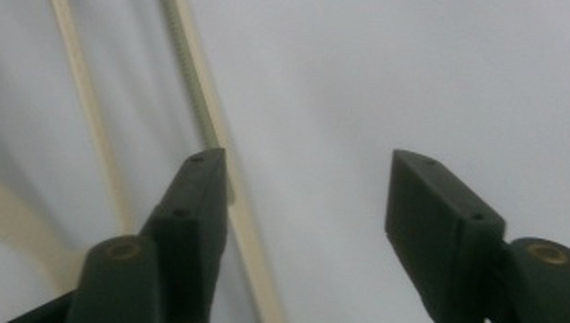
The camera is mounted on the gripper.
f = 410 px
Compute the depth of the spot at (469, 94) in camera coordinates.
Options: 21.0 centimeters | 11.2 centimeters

21.0 centimeters

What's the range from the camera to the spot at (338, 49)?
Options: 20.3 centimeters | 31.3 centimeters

20.3 centimeters

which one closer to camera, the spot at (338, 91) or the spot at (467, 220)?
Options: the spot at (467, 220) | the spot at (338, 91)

the spot at (467, 220)

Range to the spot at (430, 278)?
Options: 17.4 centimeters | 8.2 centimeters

8.2 centimeters

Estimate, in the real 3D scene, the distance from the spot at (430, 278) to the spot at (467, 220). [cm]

1.7 centimeters

